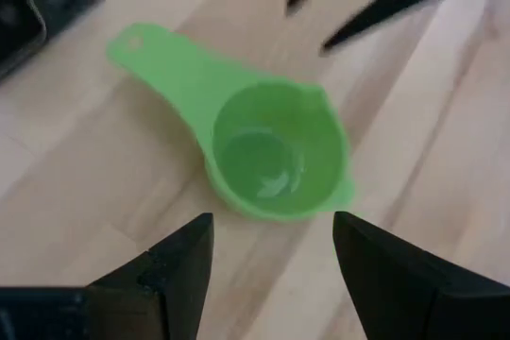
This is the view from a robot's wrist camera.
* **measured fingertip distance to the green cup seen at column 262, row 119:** 3 in.
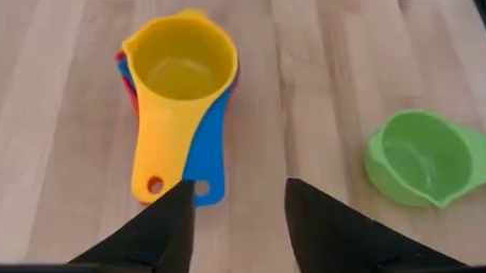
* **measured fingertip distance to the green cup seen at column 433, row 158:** 9 in.
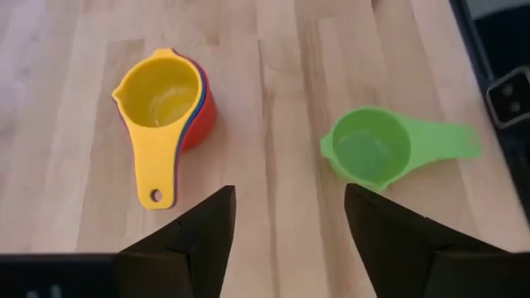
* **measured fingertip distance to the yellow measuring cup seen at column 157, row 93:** 8 in.
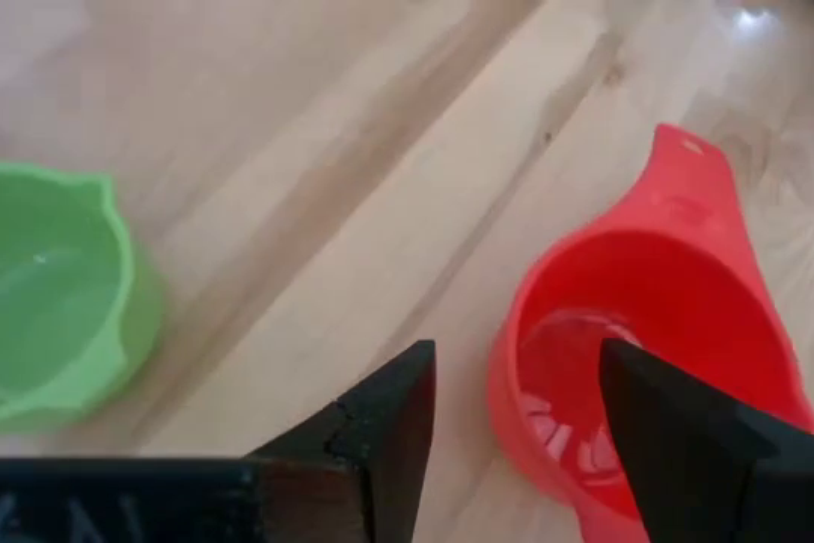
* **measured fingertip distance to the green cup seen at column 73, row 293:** 6 in.
